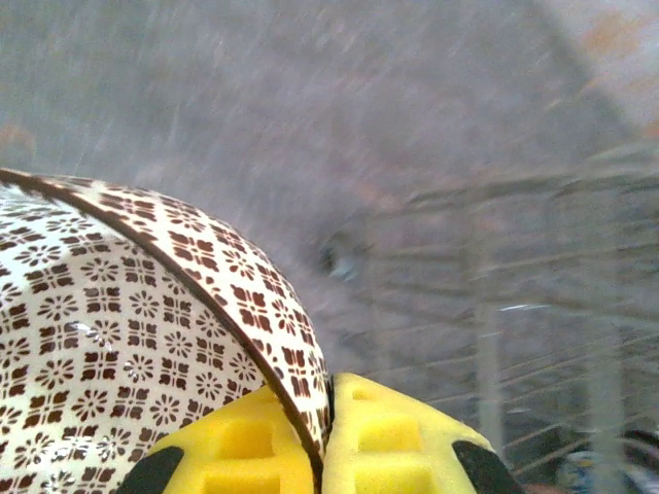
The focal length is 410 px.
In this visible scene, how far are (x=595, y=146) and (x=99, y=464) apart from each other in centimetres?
55.2

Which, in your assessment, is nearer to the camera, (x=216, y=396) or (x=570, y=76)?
(x=216, y=396)

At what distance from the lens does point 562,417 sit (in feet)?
1.437

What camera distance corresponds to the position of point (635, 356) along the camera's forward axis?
49.7cm

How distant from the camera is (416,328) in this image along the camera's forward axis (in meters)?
0.357

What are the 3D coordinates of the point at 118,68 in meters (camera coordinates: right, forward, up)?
(-0.133, 0.260, 0.117)

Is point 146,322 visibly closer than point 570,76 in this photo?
Yes

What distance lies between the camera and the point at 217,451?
0.205 feet

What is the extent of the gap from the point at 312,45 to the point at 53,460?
30.7 cm

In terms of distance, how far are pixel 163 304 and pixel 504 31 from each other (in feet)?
1.437

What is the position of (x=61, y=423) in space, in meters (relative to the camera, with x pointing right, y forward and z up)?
(-0.079, 0.121, -0.053)

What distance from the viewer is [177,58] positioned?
10.86 inches

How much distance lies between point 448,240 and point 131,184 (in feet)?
0.875

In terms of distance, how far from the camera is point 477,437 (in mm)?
65

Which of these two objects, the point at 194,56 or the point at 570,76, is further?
the point at 570,76

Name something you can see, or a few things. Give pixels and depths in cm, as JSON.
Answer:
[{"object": "brown-and-white patterned bowl", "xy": [124, 350], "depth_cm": 12.7}]

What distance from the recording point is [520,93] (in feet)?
1.368

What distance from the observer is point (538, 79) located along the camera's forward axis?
429 mm
